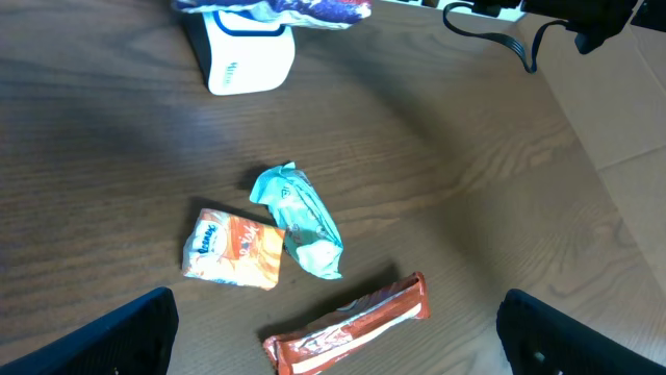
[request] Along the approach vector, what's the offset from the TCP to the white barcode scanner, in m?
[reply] Around 0.27 m
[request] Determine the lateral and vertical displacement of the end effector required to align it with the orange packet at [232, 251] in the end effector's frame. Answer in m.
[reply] Left: 0.08 m and down: 0.09 m
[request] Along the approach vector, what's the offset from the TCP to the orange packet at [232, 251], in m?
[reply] Around 0.15 m
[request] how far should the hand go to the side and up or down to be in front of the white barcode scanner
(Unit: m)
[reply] Left: 0.09 m and up: 0.05 m
